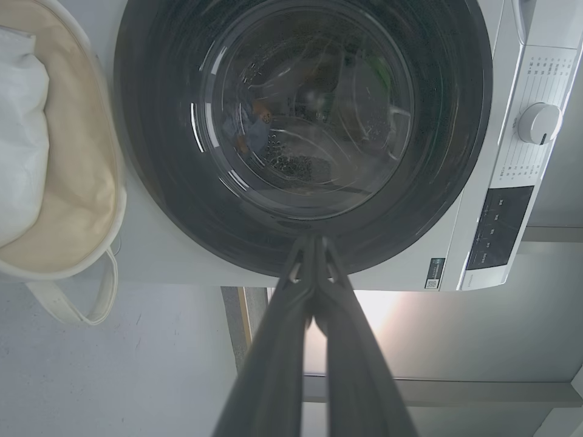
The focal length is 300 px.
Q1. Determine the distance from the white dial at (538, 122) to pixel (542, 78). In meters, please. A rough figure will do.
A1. 0.05

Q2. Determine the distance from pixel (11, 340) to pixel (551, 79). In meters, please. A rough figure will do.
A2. 0.82

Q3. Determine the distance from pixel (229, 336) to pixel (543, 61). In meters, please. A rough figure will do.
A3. 1.28

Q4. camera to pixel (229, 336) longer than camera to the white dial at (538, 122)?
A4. yes

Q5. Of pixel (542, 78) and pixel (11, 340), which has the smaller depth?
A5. pixel (542, 78)

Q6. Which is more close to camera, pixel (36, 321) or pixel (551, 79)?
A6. pixel (551, 79)

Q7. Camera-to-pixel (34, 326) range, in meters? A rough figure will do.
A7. 0.51

